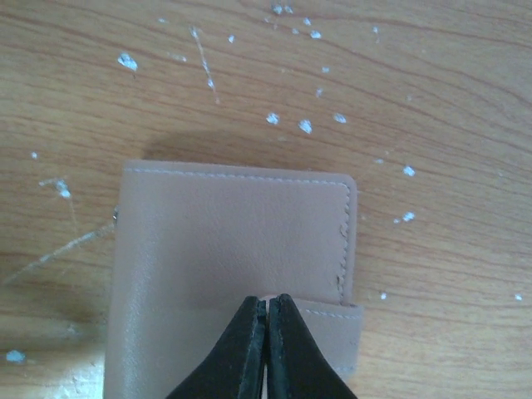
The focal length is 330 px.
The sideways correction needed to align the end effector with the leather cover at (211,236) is 2 cm to the left.
